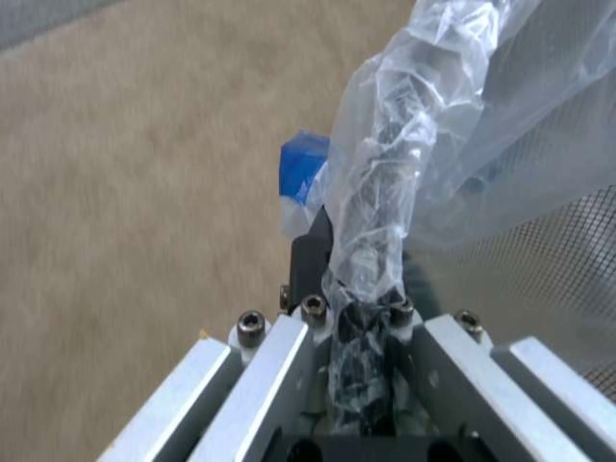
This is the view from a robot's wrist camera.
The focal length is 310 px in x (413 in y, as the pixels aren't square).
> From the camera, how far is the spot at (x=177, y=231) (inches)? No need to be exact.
21 in
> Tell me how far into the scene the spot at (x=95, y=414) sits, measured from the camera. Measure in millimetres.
387 mm
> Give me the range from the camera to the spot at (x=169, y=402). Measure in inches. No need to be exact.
3 in
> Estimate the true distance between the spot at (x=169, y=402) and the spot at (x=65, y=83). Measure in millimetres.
697 mm
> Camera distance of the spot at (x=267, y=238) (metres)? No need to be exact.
0.58 m
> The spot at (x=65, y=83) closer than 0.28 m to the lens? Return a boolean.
False
